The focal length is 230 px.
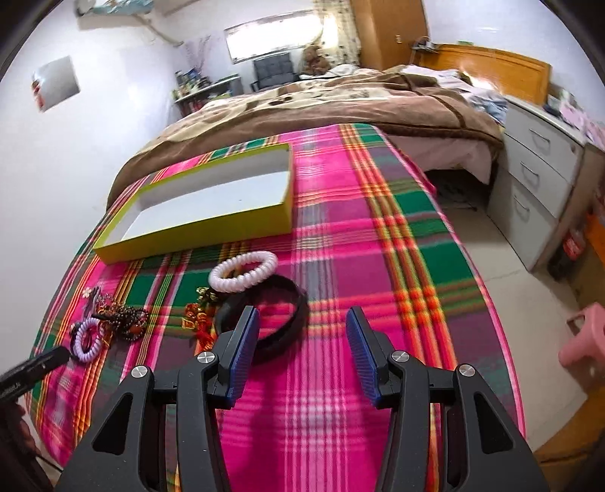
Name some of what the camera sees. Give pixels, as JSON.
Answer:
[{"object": "black band", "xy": [264, 326]}]

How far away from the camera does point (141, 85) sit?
1.422 metres

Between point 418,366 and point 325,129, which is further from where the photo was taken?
point 325,129

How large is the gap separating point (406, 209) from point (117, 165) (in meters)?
2.050

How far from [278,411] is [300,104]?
1.032 meters

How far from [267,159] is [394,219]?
19.4 centimetres

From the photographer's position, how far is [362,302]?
0.151 metres

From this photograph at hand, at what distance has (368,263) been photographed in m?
0.172

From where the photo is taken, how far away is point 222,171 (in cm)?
31.3

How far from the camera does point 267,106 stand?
0.909 metres

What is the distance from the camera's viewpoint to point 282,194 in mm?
258

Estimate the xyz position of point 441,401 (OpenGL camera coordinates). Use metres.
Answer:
(0.052, -0.054, -0.061)

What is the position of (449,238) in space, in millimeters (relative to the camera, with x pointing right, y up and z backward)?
(127, 13, -170)

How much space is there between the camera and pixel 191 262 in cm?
21.3

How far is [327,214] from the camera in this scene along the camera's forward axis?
0.716 ft

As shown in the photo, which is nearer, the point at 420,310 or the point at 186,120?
the point at 420,310

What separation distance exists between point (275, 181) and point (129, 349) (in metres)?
0.249

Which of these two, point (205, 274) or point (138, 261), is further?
point (138, 261)
